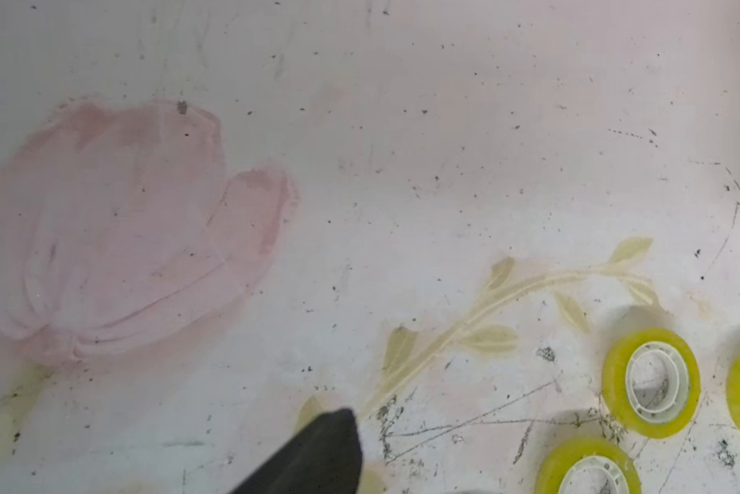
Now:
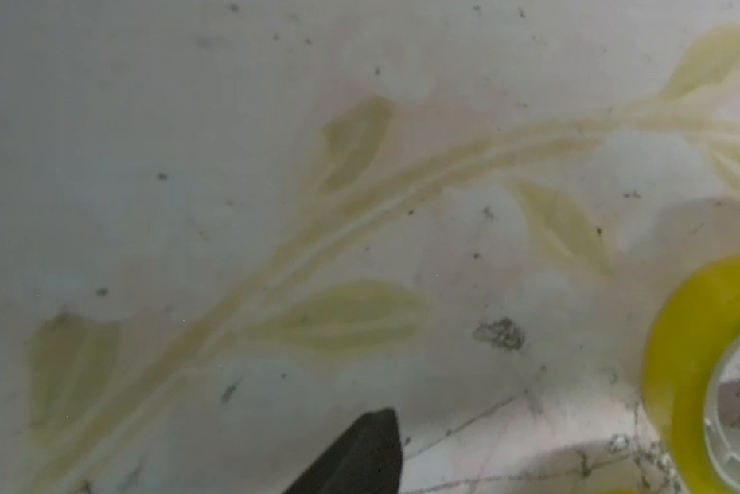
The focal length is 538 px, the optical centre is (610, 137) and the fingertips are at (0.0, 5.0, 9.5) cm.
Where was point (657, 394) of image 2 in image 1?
[609, 388]
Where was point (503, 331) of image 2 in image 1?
[547, 352]
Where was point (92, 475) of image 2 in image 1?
[397, 393]
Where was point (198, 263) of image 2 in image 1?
[445, 312]
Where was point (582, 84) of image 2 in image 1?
[579, 256]
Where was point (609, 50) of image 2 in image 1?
[589, 244]
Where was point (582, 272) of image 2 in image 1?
[578, 331]
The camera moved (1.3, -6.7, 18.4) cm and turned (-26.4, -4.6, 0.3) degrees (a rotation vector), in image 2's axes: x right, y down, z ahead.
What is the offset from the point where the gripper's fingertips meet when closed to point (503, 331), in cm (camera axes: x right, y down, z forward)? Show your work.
Same point in image 1: (547, 352)
Lens distortion: small, but non-square pixels can throw off triangulation
Estimated depth ≈ 10.8 cm
Right of the camera ≈ -2.1 cm
Down from the camera ≈ 3.7 cm
From the fingertips = (right, down, depth) − fingertips = (-2.1, 3.7, 10.8) − (0.0, 5.0, 9.5) = (-2.1, -1.3, 1.3) cm
Would the fingertips close on that exact spot? no
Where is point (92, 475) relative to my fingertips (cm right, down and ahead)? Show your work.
Same point in image 1: (397, 393)
Lens distortion: small
Without the rotation = (397, 393) rotated by (26.4, 4.6, -0.3) degrees = (464, 126)
Shift in x = 464 − 92 = 372 px
Pixels from centre = 464 − 610 = -146 px
Depth = (focal length × move right − pixels from centre × move ahead) ÷ shift = (538 × 1.3 − (-146) × 18.4) ÷ 372 = (699.4 − (-2686.4)) ÷ 372 = 3385.8 ÷ 372 = 9.1 cm
Right of the camera ≈ -8.8 cm
Down from the camera ≈ 5.4 cm
From the fingertips = (right, down, depth) − fingertips = (-8.8, 5.4, 9.1) − (0.0, 5.0, 9.5) = (-8.8, 0.4, -0.4) cm
Would the fingertips close on that exact spot? no
